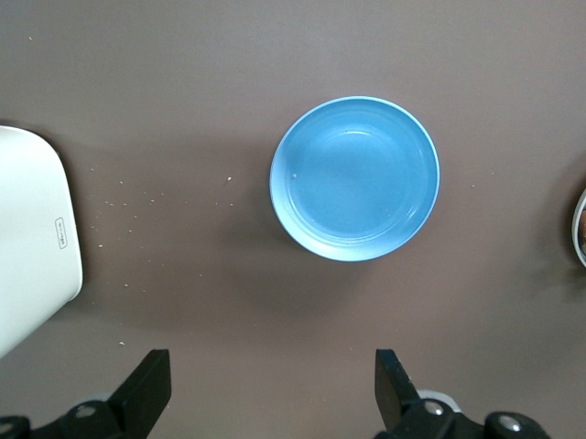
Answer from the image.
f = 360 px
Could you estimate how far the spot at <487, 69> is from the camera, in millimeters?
approx. 397 millimeters

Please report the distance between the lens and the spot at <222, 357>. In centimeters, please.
approx. 53.5 centimeters

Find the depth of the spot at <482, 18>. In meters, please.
approx. 0.379 meters

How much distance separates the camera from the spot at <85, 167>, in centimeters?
approx. 43.4 centimeters

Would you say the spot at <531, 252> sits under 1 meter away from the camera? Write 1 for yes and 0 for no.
1

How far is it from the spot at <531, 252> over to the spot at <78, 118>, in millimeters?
approx. 600 millimeters

